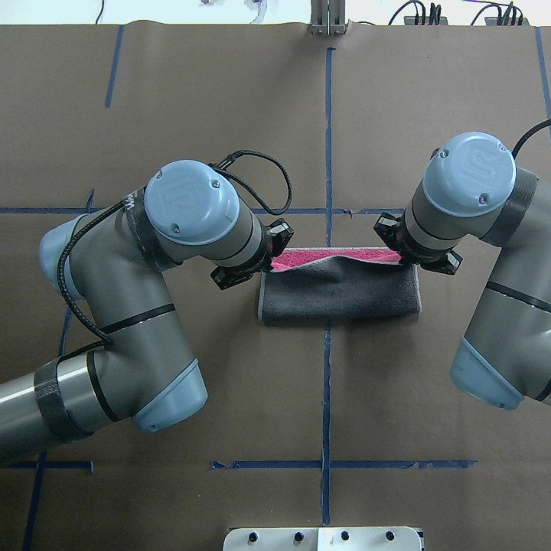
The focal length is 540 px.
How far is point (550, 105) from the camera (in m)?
0.98
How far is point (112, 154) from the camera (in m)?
0.93
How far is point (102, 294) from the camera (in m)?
0.51
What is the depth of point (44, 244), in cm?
50.7
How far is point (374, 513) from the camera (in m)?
0.73
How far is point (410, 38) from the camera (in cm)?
102.7
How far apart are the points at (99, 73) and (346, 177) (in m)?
0.50
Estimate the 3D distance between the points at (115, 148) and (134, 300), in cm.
53.0
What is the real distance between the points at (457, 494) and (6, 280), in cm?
76.2
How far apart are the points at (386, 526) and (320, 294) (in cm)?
34.0
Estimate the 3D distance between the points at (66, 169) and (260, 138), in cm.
33.9
